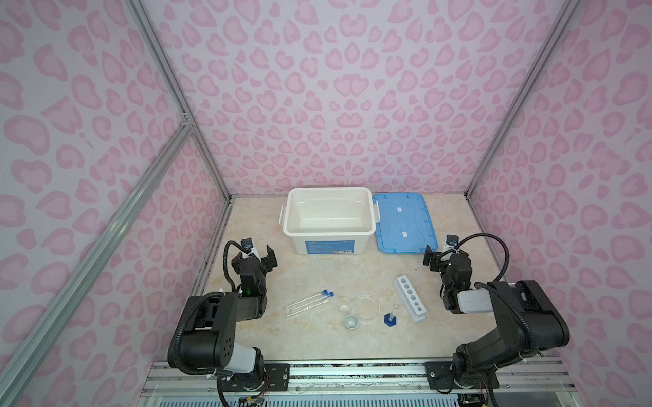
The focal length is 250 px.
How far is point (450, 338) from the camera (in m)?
0.820
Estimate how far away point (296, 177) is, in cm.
119.3
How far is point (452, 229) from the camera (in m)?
1.101
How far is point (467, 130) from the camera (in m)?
1.014
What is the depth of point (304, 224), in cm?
111.5
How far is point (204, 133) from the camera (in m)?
1.004
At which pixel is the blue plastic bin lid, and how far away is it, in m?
(404, 217), 1.136 m
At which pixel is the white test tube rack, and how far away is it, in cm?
(414, 307), 83.9 cm
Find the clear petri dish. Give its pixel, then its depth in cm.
(366, 307), 88.8 cm
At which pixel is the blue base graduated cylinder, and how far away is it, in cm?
(390, 320), 85.0 cm
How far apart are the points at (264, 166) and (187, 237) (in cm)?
42.7
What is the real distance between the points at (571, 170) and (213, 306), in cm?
101.9
